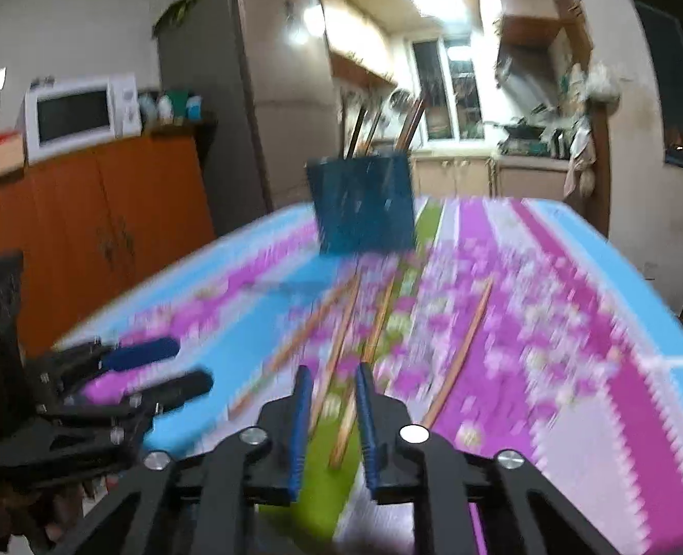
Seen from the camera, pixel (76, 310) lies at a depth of 26 inches.
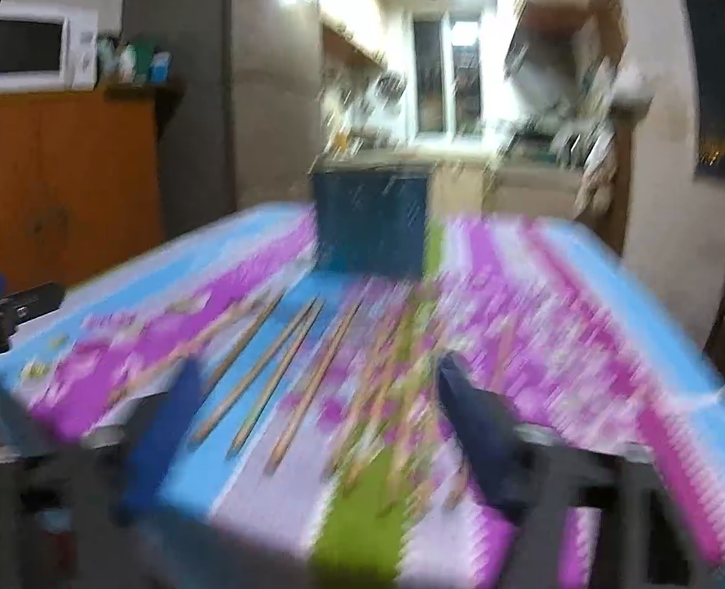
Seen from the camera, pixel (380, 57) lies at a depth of 114 inches.
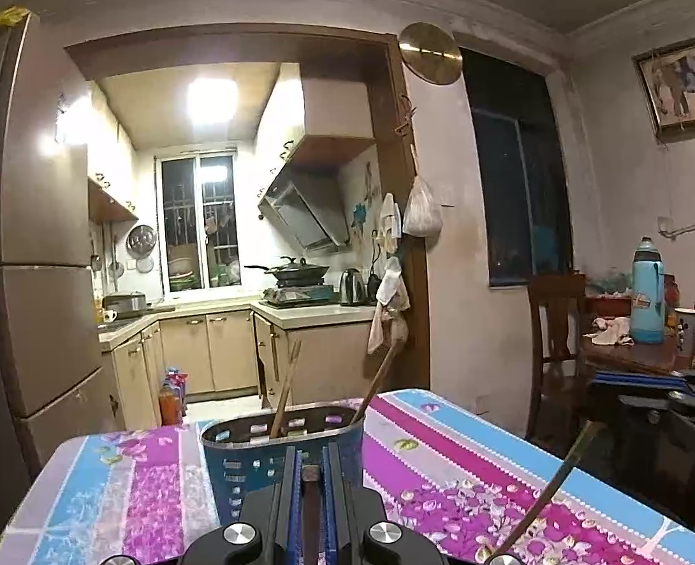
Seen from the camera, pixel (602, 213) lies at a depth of 82 inches.
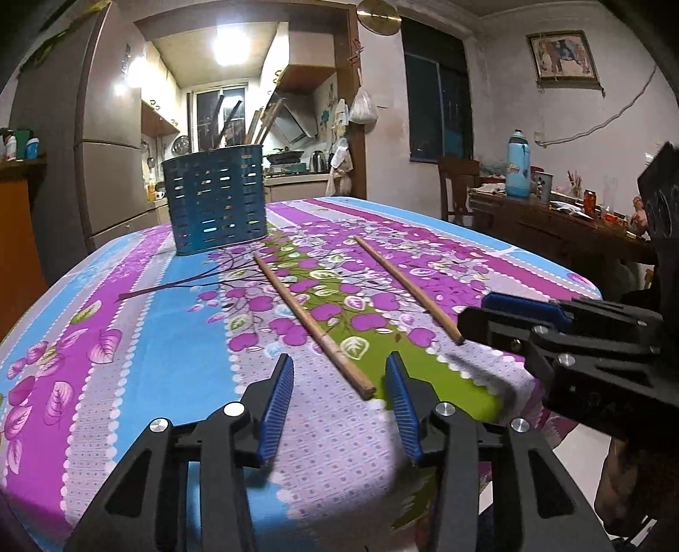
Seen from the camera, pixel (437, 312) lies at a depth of 7 inches.
